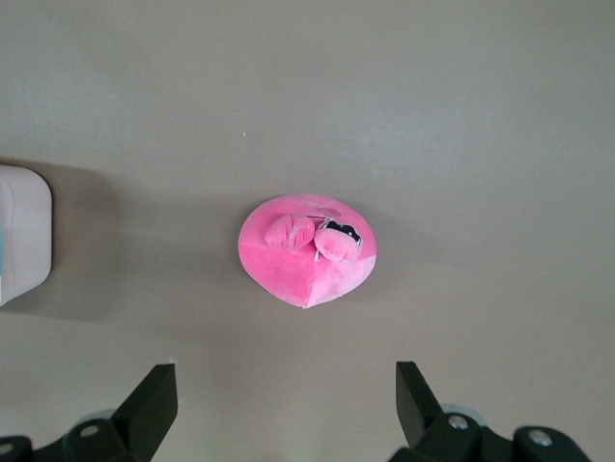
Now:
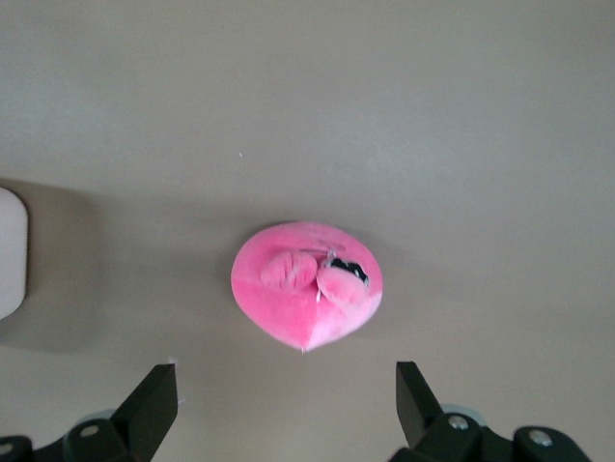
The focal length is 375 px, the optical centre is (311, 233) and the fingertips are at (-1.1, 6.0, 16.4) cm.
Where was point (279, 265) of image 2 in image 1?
[280, 225]
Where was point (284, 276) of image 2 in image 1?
[286, 236]
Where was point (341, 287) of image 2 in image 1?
[336, 245]
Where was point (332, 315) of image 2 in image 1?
[329, 273]
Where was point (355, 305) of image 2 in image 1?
[350, 263]
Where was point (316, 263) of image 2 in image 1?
[313, 225]
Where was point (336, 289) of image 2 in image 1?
[331, 247]
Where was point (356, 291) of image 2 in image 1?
[350, 249]
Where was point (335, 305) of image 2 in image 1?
[331, 263]
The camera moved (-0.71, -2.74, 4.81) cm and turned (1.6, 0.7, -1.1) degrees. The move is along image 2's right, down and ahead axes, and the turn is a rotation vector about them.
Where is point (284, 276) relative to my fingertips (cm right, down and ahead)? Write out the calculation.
In image 1: (286, 236)
Lens distortion: small
With the camera's turn undone = (286, 236) rotated by (-1.6, -0.7, 1.1) degrees = (281, 246)
Disparity in y = 246 − 276 = -30 px
Pixels from centre = 246 − 233 = 13 px
Depth = (focal length × move down − pixels from centre × move ahead) / disparity = (375 × (-2.74) − 13 × 4.81) / (-30) = (-1027.5 − 62.53) / (-30) = -1090.03 / (-30) = 36.3 cm
Right of the camera = (x − centre x) × depth / focal length = (284 − 311) × 36.3 / 375 = -2.6 cm
Down from the camera = (y − centre y) × depth / focal length = (276 − 233) × 36.3 / 375 = 4.2 cm
Offset = (right, down, depth) − fingertips = (-2.6, 4.2, 36.3) − (-1.1, 6.0, 16.4) = (-1.5, -1.8, 19.9) cm
Between the fingers? no
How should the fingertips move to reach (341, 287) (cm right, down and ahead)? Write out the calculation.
In image 1: (336, 245)
Lens distortion: small
With the camera's turn undone = (336, 245) rotated by (-1.6, -0.7, 1.1) degrees = (331, 256)
Disparity in y = 256 − 287 = -31 px
Pixels from centre = 256 − 233 = 23 px
Depth = (focal length × move down − pixels from centre × move ahead) / disparity = (375 × (-2.74) − 23 × 4.81) / (-31) = (-1027.5 − 110.63) / (-31) = -1138.13 / (-31) = 36.7 cm
Right of the camera = (x − centre x) × depth / focal length = (341 − 311) × 36.7 / 375 = 2.9 cm
Down from the camera = (y − centre y) × depth / focal length = (287 − 233) × 36.7 / 375 = 5.3 cm
Offset = (right, down, depth) − fingertips = (2.9, 5.3, 36.7) − (-1.1, 6.0, 16.4) = (4.0, -0.7, 20.3) cm
Between the fingers? no
